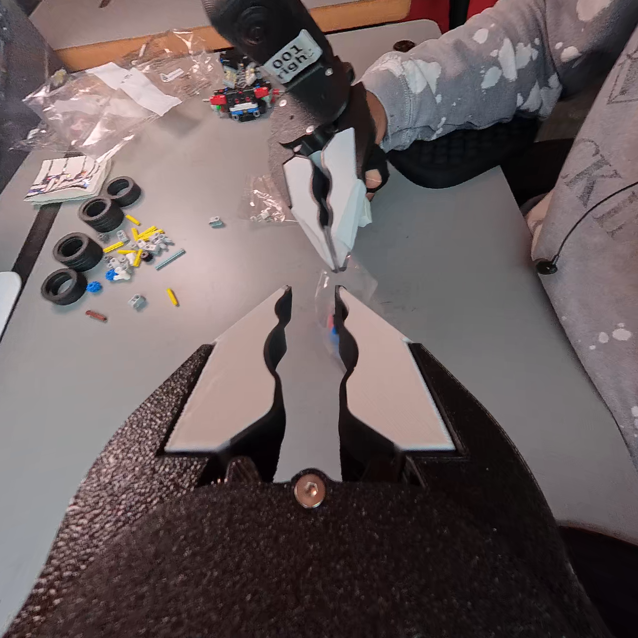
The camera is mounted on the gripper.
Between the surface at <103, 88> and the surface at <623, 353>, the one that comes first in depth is the surface at <623, 353>.
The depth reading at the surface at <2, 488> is 23.4 cm.
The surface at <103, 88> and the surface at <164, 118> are 9.4 cm apart.
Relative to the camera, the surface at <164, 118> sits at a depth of 43.0 cm.
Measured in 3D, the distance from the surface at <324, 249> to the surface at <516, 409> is 20.2 cm.
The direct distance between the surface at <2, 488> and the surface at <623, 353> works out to 52.1 cm.
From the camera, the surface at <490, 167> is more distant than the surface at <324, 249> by 11.5 cm.
